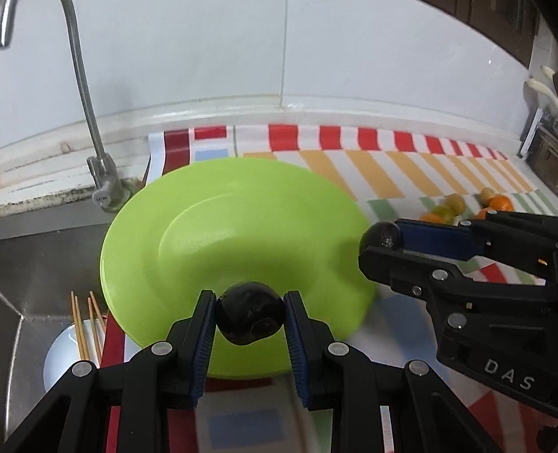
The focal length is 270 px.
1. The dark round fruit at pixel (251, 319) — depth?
4.1 inches
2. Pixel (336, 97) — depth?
14.0 inches
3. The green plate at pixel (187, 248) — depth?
8.2 inches
